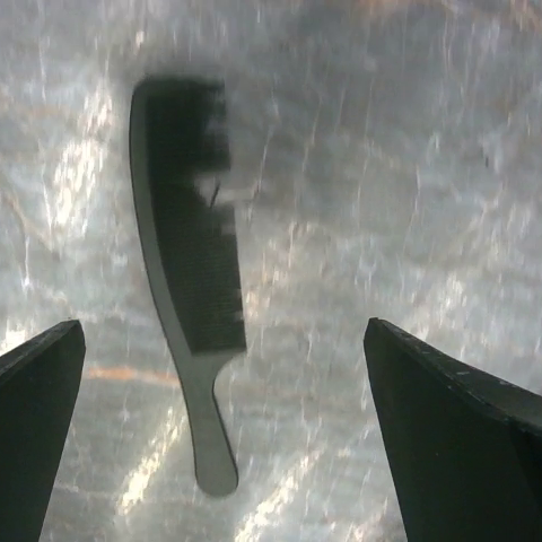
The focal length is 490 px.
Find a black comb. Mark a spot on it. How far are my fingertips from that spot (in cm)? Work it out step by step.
Where the fingertips would meet: pixel (223, 333), depth: about 14.9 cm
Black comb: pixel (177, 112), depth: about 16.4 cm
Forward = object depth - fingertip depth = 16.4 - 14.9 = 1.5 cm
Right of the fingertips: about -1.6 cm
Down from the fingertips: about -7.2 cm
Distance = sqrt(forward^2 + right^2 + down^2) = sqrt(1.5^2 + (-1.6)^2 + (-7.2)^2) = 7.5 cm
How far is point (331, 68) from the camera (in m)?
0.16
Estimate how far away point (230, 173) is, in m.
0.17
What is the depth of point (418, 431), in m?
0.11
